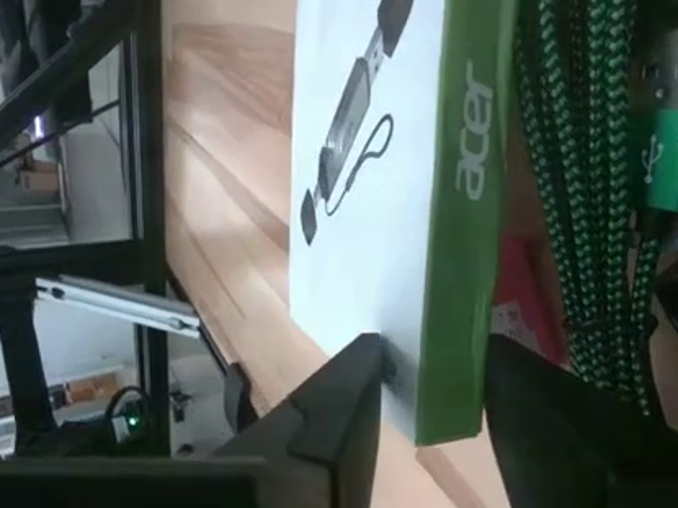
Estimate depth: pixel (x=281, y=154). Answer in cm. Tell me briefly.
Maybe 27.2 centimeters.
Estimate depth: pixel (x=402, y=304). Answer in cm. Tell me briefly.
Maybe 10.0 centimeters.
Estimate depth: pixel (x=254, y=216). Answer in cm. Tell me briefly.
Maybe 31.6 centimeters.
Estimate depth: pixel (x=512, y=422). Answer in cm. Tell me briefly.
Maybe 8.4 centimeters.
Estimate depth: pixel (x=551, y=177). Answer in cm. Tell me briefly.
Maybe 9.7 centimeters.
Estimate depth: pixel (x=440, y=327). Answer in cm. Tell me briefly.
Maybe 9.4 centimeters.
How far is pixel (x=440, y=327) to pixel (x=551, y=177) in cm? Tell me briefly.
Straight line: 3.6 centimeters.
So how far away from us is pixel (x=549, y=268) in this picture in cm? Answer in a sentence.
Pixel (x=549, y=268) sits about 13.5 centimeters away.
